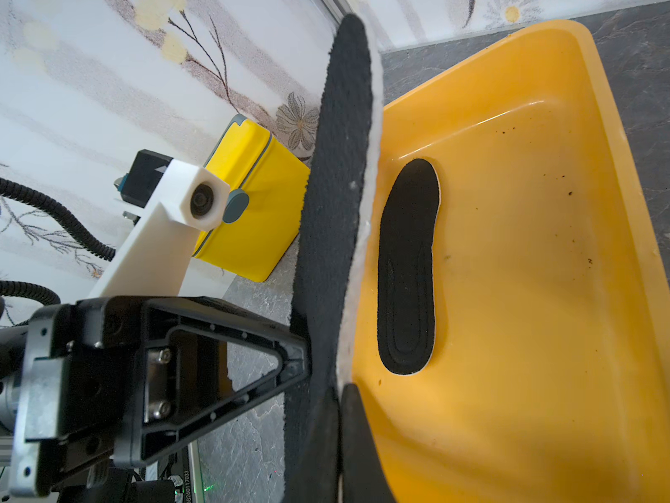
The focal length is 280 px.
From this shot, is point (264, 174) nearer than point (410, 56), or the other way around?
point (264, 174)

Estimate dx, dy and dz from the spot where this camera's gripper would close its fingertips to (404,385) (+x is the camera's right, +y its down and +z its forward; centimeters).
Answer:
(6.4, 6.6, 16.8)

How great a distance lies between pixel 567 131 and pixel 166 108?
1.912ft

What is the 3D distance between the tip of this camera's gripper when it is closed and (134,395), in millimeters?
92

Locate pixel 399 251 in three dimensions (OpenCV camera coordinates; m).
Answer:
(0.073, 0.000, 0.315)

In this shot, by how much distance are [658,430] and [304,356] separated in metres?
0.19

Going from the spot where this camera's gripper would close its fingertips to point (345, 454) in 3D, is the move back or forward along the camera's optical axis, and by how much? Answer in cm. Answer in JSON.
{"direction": "back", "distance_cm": 2.7}

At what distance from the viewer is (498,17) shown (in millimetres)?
381

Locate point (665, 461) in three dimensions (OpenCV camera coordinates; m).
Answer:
(0.165, 0.098, 0.143)

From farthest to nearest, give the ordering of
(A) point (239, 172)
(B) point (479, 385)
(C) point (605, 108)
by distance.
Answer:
(A) point (239, 172), (B) point (479, 385), (C) point (605, 108)

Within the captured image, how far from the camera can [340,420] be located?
0.08m

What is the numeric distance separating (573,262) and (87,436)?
0.30 metres

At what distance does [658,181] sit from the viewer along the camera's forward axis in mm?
198

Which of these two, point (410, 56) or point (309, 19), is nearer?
point (410, 56)

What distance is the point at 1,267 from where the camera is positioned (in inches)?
18.61

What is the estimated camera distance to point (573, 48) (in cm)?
21.0

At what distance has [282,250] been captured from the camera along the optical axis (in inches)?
19.36

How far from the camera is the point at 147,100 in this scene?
1.583ft

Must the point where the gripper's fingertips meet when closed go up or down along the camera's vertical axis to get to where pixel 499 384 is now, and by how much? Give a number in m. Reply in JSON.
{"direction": "down", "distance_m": 0.044}

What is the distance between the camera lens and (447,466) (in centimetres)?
21.6

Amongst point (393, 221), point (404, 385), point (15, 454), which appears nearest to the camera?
point (15, 454)

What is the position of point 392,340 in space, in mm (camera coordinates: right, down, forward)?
(58, 82, 282)

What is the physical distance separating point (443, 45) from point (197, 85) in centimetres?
42.5

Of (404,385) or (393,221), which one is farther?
(393,221)

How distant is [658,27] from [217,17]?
0.58 m

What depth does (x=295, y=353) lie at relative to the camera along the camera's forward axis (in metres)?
0.13

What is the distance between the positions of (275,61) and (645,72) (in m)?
0.53
